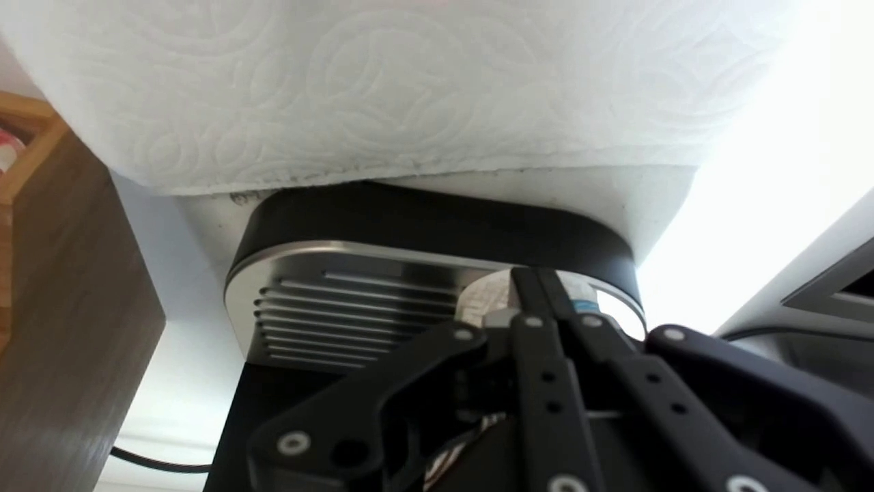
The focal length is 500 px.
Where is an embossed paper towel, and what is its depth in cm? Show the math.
Location: (222, 94)
Edge pixels: (46, 96), (745, 96)
Size in pixels = 745 - 46 = 699 px
Real size ≈ 24.2 cm
Distance from the camera = focal length * real size / size in pixels = 500 * 24.2 / 699 = 17.3 cm
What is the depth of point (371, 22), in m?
0.158
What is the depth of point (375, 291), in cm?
21.3
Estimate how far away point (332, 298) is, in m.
0.220
